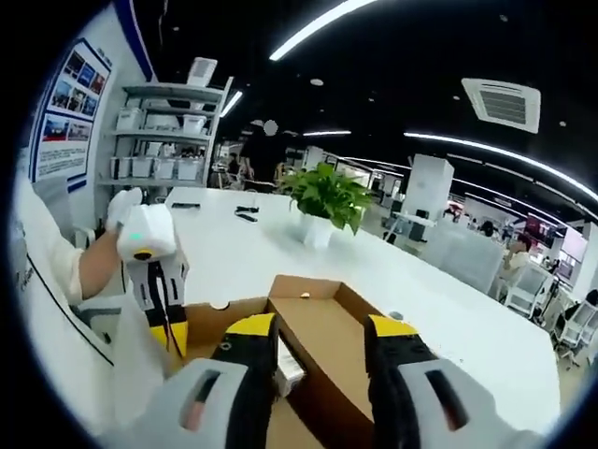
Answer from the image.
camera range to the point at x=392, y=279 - 65 centimetres
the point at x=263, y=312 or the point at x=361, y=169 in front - the point at x=263, y=312
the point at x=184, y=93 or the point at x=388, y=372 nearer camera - the point at x=388, y=372
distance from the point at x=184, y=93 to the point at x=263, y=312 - 249 centimetres
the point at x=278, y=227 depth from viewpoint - 93 centimetres
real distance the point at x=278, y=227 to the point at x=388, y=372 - 90 centimetres
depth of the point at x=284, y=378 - 18 centimetres
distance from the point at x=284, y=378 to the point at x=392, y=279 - 56 centimetres
